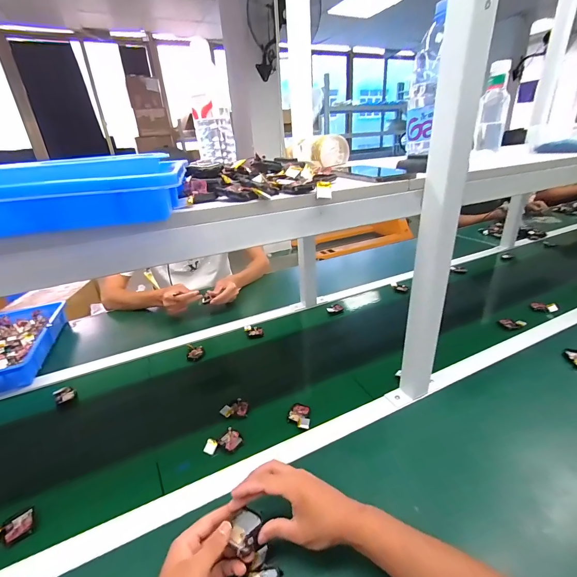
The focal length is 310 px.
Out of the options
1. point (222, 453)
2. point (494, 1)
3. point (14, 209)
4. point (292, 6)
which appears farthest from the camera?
point (292, 6)

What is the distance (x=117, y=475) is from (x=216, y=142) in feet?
1.942

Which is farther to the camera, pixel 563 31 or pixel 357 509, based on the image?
pixel 563 31

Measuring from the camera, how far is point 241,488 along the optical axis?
38.4 cm

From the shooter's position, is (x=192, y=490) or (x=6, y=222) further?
(x=192, y=490)

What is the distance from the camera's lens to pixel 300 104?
73.7 centimetres

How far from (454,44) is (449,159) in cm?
13.2

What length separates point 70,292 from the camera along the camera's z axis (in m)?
2.115

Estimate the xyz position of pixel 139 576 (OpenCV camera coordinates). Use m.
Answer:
(-0.199, 0.386, 0.417)

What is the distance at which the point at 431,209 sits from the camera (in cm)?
47.0

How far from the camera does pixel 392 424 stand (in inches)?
26.97

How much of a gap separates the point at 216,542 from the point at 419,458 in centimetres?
46.8

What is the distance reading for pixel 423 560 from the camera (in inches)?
12.89

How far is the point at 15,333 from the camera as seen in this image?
862mm

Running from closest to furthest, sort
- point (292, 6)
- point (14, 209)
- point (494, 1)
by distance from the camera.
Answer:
point (14, 209)
point (494, 1)
point (292, 6)

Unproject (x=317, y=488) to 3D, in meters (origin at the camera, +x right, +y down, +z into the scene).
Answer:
(0.036, 0.245, 0.381)

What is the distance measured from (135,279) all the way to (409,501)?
159.7cm

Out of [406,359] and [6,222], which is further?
[406,359]

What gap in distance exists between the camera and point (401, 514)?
2.139 feet

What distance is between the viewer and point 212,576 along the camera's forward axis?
1.198 ft

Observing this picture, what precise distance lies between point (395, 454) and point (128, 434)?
1.985ft

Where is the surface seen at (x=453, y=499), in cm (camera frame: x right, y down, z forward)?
(32.2, 41.2, 60.6)

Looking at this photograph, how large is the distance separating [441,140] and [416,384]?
1.401ft
